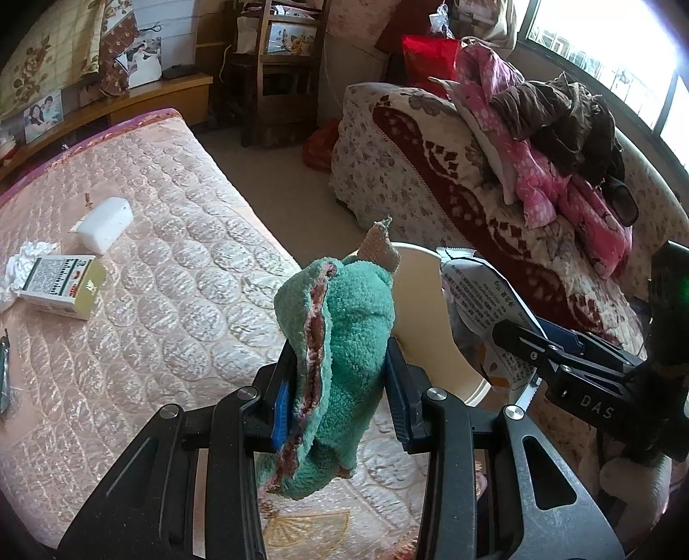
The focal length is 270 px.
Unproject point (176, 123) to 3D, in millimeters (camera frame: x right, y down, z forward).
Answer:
(-334, -321, 391)

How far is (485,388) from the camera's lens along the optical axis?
11.15 inches

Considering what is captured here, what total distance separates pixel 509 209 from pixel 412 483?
0.588 meters

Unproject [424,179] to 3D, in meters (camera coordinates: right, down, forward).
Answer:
(0.211, -0.255, 0.608)

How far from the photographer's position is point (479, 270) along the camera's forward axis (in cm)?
15.4

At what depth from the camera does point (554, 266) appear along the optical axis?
0.441m

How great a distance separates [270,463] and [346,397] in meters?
0.039

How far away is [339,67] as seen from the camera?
1106mm

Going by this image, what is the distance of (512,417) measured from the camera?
0.199ft

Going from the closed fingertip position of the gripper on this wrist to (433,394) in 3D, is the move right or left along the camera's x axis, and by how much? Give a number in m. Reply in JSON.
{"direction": "right", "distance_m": 0.030}

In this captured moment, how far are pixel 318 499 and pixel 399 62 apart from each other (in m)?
1.619

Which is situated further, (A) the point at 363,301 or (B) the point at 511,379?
(B) the point at 511,379

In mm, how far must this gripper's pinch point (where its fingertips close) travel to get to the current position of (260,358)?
71

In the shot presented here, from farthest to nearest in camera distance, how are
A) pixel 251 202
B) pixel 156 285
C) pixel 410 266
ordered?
pixel 251 202, pixel 410 266, pixel 156 285

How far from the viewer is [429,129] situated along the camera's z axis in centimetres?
55.5

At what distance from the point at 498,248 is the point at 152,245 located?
0.611 m

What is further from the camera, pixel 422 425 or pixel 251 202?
pixel 251 202

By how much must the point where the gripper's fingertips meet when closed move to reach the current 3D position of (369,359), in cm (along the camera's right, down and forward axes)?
(1.1, -0.6, -3.5)

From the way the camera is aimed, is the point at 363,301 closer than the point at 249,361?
Yes

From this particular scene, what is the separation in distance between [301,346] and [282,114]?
1.373 meters

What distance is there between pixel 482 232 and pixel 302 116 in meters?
1.143

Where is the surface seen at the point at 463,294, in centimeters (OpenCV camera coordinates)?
(8.0, 0.8, 15.9)

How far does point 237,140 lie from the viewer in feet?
4.069

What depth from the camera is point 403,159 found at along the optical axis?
0.643 metres

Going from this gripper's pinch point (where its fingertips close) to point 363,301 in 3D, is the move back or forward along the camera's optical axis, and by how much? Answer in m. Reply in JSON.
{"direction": "back", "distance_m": 0.027}

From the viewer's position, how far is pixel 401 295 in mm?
465

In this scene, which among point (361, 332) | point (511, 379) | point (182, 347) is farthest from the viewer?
point (182, 347)
